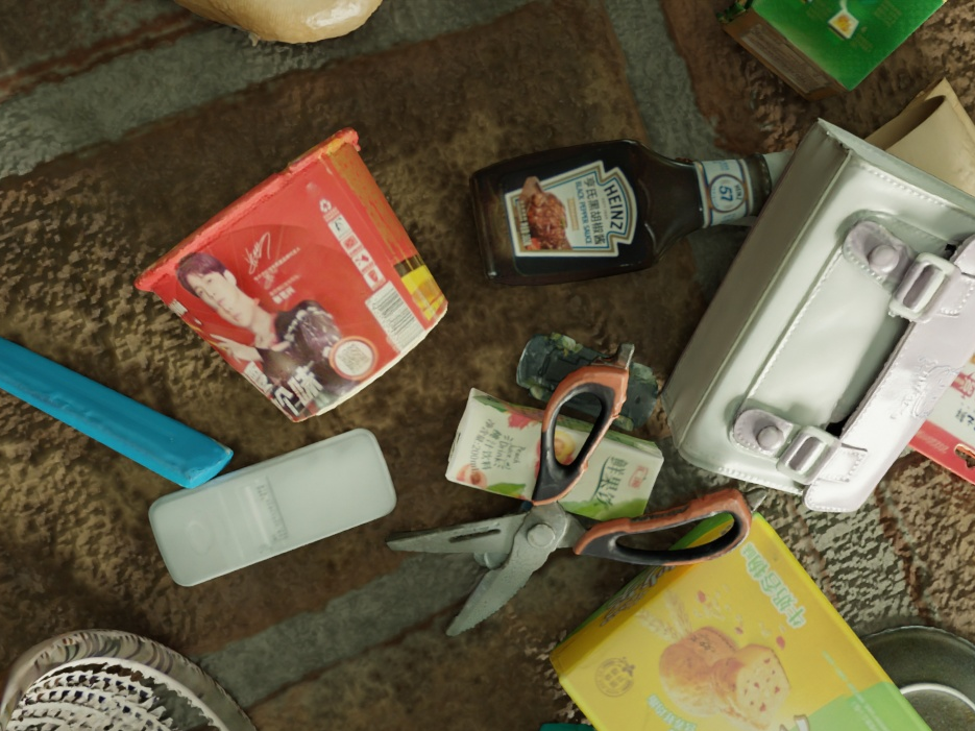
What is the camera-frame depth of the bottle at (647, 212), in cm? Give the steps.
Edges: (471, 202), (791, 155)
Physical span across the line of sight ≈ 19.4 cm
Span in pixels = √((791 − 471)² + (202 − 155)²) = 323 px
Focal length ≈ 960 px
Depth = focal length × physical span ÷ span in pixels = 960 × 19.4 ÷ 323 = 57.7 cm
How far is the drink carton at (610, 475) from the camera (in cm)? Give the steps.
Edges: (455, 433), (652, 492)
Physical span across the line of sight ≈ 12.5 cm
Span in pixels = √((652 − 455)² + (492 − 433)²) = 206 px
Depth = focal length × physical span ÷ span in pixels = 960 × 12.5 ÷ 206 = 58.3 cm
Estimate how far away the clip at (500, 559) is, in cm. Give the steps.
Edges: (532, 506), (480, 565)
Physical span across the line of sight ≈ 4.9 cm
Span in pixels = √((532 − 480)² + (565 − 506)²) = 79 px
Depth = focal length × physical span ÷ span in pixels = 960 × 4.9 ÷ 79 = 59.5 cm
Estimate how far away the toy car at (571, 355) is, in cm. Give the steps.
Edges: (520, 355), (656, 404)
Physical span across the line of sight ≈ 8.9 cm
Span in pixels = √((656 − 520)² + (404 − 355)²) = 145 px
Depth = focal length × physical span ÷ span in pixels = 960 × 8.9 ÷ 145 = 58.9 cm
